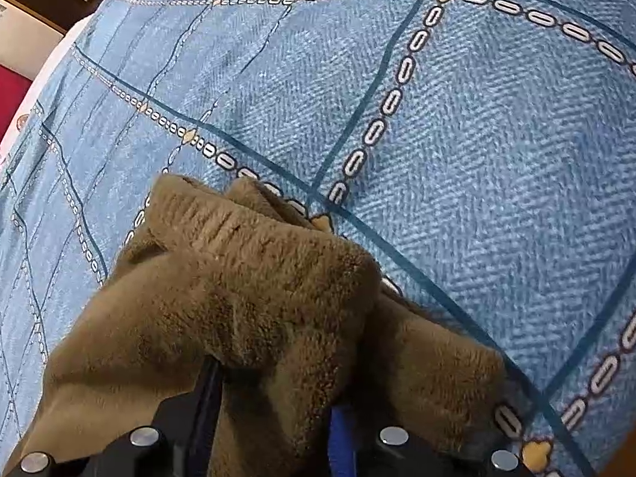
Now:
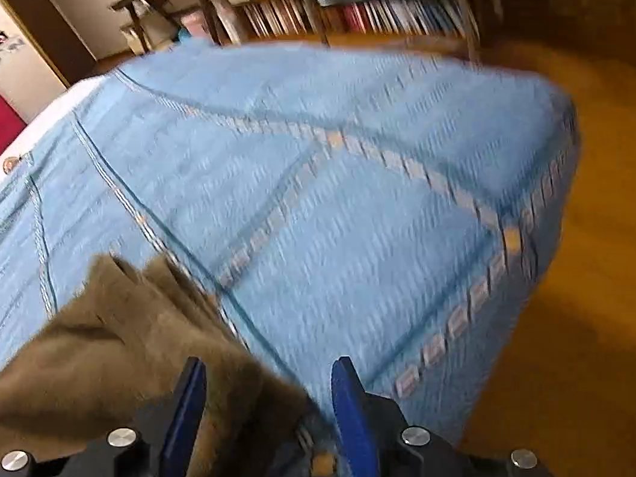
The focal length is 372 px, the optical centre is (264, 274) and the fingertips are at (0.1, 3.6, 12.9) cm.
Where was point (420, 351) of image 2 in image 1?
out of view
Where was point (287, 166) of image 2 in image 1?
[385, 31]
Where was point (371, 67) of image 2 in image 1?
out of view
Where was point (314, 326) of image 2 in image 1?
[505, 258]
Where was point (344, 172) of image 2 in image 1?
[475, 32]
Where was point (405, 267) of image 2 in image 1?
[609, 166]
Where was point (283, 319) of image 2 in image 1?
[450, 247]
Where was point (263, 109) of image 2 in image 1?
out of view
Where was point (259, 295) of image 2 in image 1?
[397, 211]
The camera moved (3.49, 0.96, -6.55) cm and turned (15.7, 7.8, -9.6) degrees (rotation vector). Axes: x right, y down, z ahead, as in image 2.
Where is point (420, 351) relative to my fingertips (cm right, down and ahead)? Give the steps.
Match in image 1: out of view, so can't triangulate
Depth by eye ≈ 13.5 cm
Right of the camera ≈ 6.1 cm
Down from the camera ≈ 3.0 cm
From the fingertips = (right, down, depth) − fingertips = (6.1, 3.0, 13.5) − (0.1, 3.6, 12.9) = (6.0, -0.6, 0.6) cm
Between the fingers? no
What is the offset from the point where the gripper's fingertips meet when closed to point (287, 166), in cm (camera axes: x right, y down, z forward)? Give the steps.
Match in image 1: (385, 31)
Lens distortion: too large to triangulate
Depth by eye ≈ 23.3 cm
Right of the camera ≈ 1.5 cm
Down from the camera ≈ -7.0 cm
From the fingertips = (right, down, depth) − fingertips = (1.5, -7.0, 23.3) − (0.1, 3.6, 12.9) = (1.4, -10.6, 10.4) cm
Between the fingers? no
